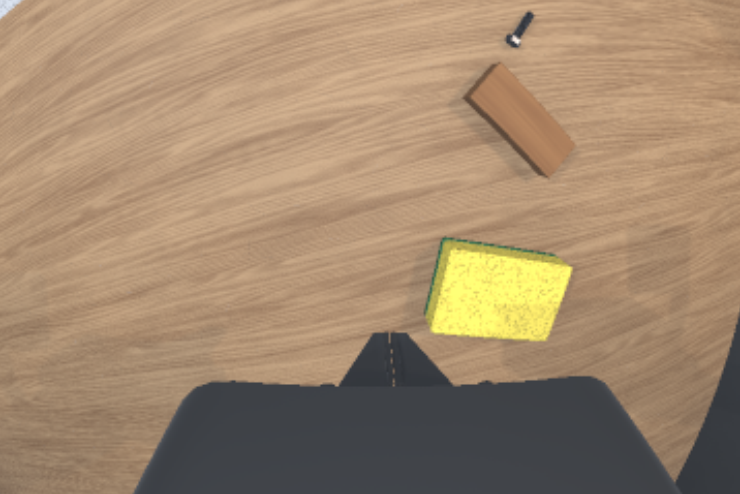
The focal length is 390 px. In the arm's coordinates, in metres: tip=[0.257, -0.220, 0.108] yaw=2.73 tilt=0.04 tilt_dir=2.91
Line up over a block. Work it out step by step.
Block: at (519, 118)
Where the gripper would land: (369, 231)
Error right in the picture ≈ 0.092 m
Error up in the picture ≈ 0.079 m
Picture right, in the arm's axes = (cos(yaw), sin(yaw)) = (cos(2.73), sin(2.73)) = (-0.916, 0.400)
Picture up, in the arm's axes = (-sin(yaw), cos(yaw)) = (-0.400, -0.916)
Move = error right · picture right + error up · picture up = 0.092 · (-0.916, 0.400) + 0.079 · (-0.400, -0.916) = (-0.116, -0.036) m
Target = tip + move = (0.257, -0.220) + (-0.116, -0.036) = (0.141, -0.256) m
Distance to move = √((-0.116)² + (-0.036)²) = 0.121 m
Lined up before the move (within 0.02 m)? 0.121 ≥ 0.02, so no
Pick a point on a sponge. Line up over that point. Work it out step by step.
Sponge: at (495, 290)
Where the gripper would land: (369, 231)
Error right in the picture ≈ 0.082 m
Error up in the picture ≈ -0.032 m
Picture right, in the arm's axes = (cos(yaw), sin(yaw)) = (cos(2.73), sin(2.73)) = (-0.916, 0.400)
Picture up, in the arm's axes = (-sin(yaw), cos(yaw)) = (-0.400, -0.916)
Move = error right · picture right + error up · picture up = 0.082 · (-0.916, 0.400) + (-0.032) · (-0.400, -0.916) = (-0.062, 0.062) m
Target = tip + move = (0.257, -0.220) + (-0.062, 0.062) = (0.195, -0.158) m
Distance to move = √((-0.062)² + 0.062²) = 0.088 m
Lined up before the move (within 0.02 m)? 0.088 ≥ 0.02, so no
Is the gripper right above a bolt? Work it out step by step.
Bolt: at (519, 29)
Where the gripper would land: (369, 231)
Error right in the picture ≈ 0.095 m
Error up in the picture ≈ 0.140 m
Picture right, in the arm's axes = (cos(yaw), sin(yaw)) = (cos(2.73), sin(2.73)) = (-0.916, 0.400)
Picture up, in the arm's axes = (-sin(yaw), cos(yaw)) = (-0.400, -0.916)
Move = error right · picture right + error up · picture up = 0.095 · (-0.916, 0.400) + 0.140 · (-0.400, -0.916) = (-0.143, -0.090) m
Target = tip + move = (0.257, -0.220) + (-0.143, -0.090) = (0.114, -0.310) m
Distance to move = √((-0.143)² + (-0.090)²) = 0.169 m
Lined up (within 0.02 m)? 0.169 ≥ 0.02, so no
